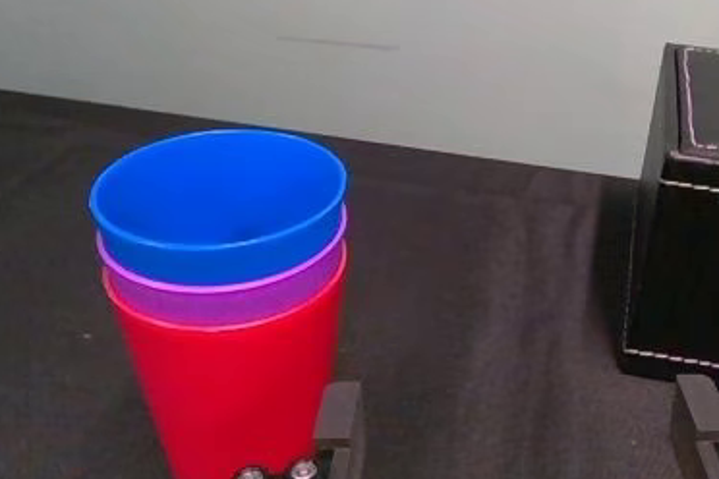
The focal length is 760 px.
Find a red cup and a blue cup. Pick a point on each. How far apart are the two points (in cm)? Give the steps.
Red cup: pixel (232, 391), depth ≈ 18.7 cm
Blue cup: pixel (215, 207), depth ≈ 22.7 cm
Gap across the image ≈ 4.7 cm
Depth gap = 22.7 − 18.7 = 4.0 cm
Straight-line distance = √(gap across the image² + depth gap²) = √(4.7² + 4.0²) = 6.2 cm
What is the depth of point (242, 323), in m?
0.180
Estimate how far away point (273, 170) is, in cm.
22.4
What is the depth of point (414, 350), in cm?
30.0
